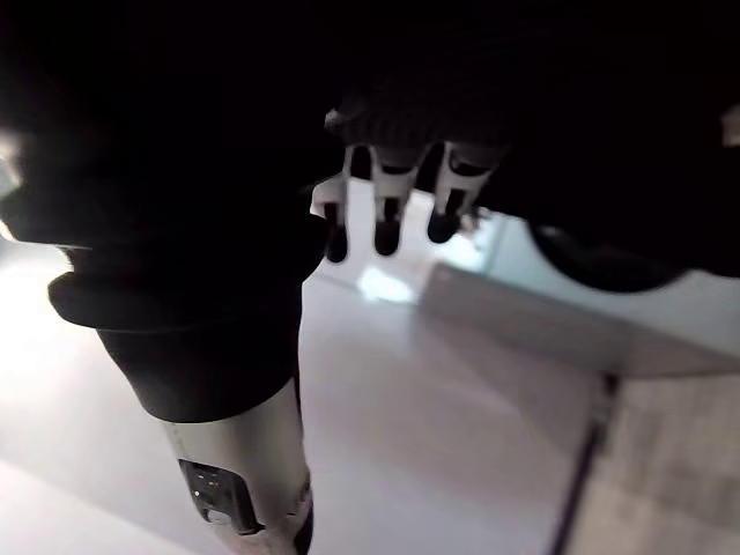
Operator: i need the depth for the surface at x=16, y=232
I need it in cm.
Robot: roughly 4.4 cm
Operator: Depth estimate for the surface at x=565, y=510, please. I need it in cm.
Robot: roughly 96.2 cm
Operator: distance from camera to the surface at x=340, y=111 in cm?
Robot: roughly 6.1 cm
